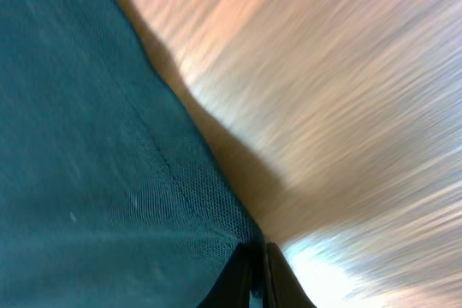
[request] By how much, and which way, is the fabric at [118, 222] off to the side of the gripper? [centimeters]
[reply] 6 centimeters left, roughly.
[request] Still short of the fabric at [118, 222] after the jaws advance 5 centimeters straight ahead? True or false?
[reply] False
